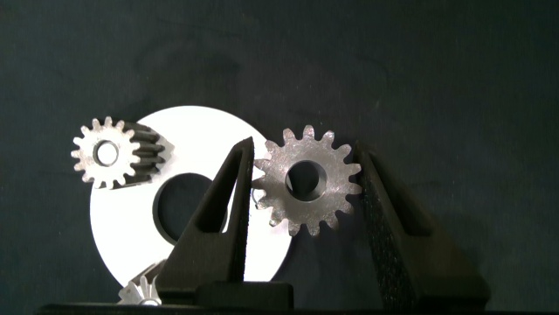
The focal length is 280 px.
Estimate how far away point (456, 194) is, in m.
0.187
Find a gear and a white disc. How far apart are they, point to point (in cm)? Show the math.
Gear: at (309, 208), depth ≈ 10.9 cm
White disc: at (203, 130), depth ≈ 18.7 cm
Offset in the image plane ≈ 7.2 cm
Depth offset = 18.7 − 10.9 = 7.8 cm
Straight-line distance = √(offset in the image plane² + depth offset²) = √(7.2² + 7.8²) = 10.6 cm
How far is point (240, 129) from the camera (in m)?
0.186
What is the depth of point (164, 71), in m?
0.195
